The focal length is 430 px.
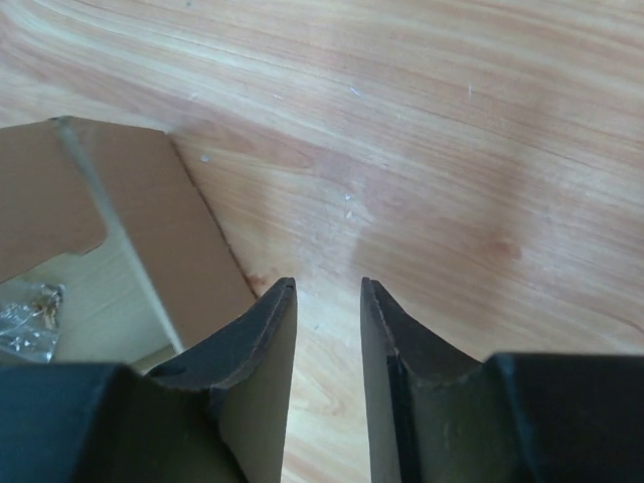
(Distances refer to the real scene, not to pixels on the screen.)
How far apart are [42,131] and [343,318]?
0.13 m

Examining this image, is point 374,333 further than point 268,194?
No

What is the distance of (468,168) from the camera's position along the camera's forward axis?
0.506 feet

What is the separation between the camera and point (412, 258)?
16.8cm

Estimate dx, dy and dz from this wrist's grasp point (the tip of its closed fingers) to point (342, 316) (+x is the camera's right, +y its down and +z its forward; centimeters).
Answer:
(1.3, 1.5, 3.5)

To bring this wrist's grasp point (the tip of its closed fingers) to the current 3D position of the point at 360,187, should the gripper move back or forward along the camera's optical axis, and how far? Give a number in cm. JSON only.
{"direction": "forward", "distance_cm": 2.1}

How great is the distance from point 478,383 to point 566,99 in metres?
0.13

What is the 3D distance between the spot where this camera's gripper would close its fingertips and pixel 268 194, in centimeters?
5.6

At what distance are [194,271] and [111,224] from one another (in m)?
0.04

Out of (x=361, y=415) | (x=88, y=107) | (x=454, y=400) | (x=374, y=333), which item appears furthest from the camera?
(x=88, y=107)

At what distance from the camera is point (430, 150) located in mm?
158

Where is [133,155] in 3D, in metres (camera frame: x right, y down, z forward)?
(-0.074, -0.034, 0.171)

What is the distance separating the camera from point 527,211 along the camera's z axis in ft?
0.49

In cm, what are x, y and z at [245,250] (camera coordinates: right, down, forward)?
(-3.5, 0.4, 19.6)

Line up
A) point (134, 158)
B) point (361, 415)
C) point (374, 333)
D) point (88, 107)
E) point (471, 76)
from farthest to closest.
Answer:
point (88, 107) > point (361, 415) > point (134, 158) > point (471, 76) > point (374, 333)

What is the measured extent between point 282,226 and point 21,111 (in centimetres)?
16.3

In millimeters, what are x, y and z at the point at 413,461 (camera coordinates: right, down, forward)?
(13, 32, 63)

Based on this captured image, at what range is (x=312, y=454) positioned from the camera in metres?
0.20

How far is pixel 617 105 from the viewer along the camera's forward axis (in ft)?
0.44

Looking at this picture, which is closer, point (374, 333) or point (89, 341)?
point (374, 333)

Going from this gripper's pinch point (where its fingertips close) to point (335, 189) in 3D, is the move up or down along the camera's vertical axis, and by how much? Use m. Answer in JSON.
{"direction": "up", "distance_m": 0.038}

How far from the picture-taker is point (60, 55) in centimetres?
21.3

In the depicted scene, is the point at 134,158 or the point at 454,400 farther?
the point at 134,158

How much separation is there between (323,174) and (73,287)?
163 mm

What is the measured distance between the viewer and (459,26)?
0.15 metres

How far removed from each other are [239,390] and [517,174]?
4.95 inches

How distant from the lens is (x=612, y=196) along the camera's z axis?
13.9cm
